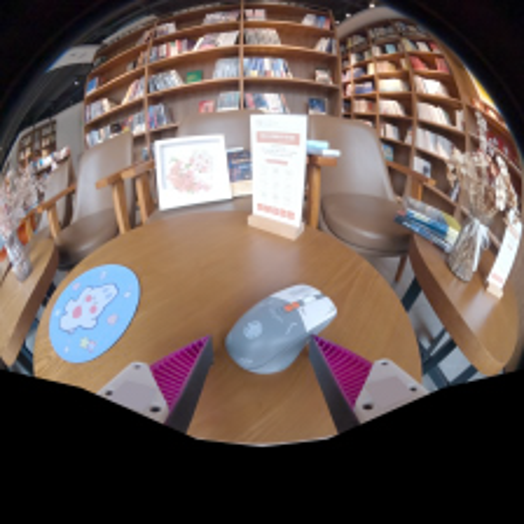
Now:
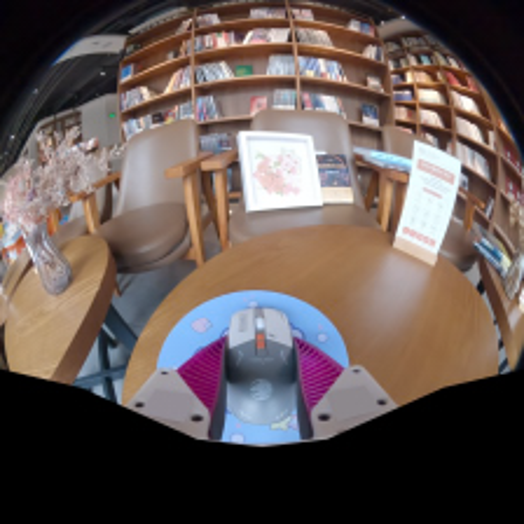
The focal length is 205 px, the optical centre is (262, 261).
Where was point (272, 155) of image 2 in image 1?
[184, 158]
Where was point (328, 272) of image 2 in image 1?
[163, 250]
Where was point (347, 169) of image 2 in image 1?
hidden
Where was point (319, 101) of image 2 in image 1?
[262, 100]
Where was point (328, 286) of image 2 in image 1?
[155, 260]
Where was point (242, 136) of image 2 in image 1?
[156, 145]
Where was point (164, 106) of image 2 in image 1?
[122, 116]
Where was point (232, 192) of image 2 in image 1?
hidden
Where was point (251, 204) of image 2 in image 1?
[163, 203]
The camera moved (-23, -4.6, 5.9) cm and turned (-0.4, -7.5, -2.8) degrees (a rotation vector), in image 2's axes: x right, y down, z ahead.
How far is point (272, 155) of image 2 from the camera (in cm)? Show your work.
In image 1: (184, 158)
Lens distortion: too large to triangulate
Depth by eye: about 66.7 cm
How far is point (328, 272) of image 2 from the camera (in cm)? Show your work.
In image 1: (163, 250)
Lens distortion: too large to triangulate
Depth by eye: about 29.9 cm
